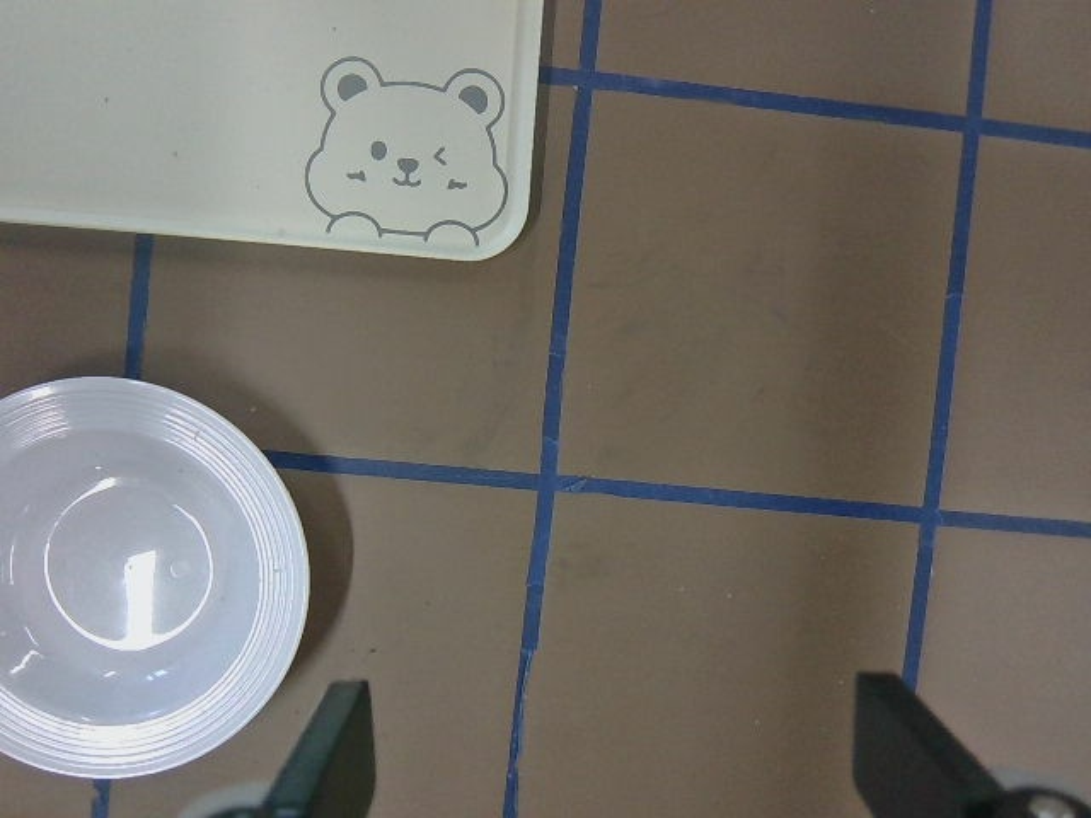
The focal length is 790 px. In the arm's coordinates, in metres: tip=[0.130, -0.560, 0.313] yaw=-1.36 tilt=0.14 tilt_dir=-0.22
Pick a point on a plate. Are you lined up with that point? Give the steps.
Plate: pixel (157, 580)
Where the gripper would land: (541, 514)
Error right in the image ≈ -0.225 m
Error up in the image ≈ -0.032 m
Image right, in the arm's axes = (cos(yaw), sin(yaw)) = (cos(-1.36), sin(-1.36)) = (0.209, -0.978)
Image up, in the arm's axes = (-sin(yaw), cos(yaw)) = (0.978, 0.209)
Move = error right × image right + error up × image up = -0.225 × (0.209, -0.978) + (-0.032) × (0.978, 0.209) = (-0.078, 0.213) m
Target = tip + move = (0.130, -0.560) + (-0.078, 0.213) = (0.052, -0.347) m
Distance to move = √((-0.078)² + 0.213²) = 0.227 m
Lined up (within 0.02 m)? 0.227 ≥ 0.02, so no
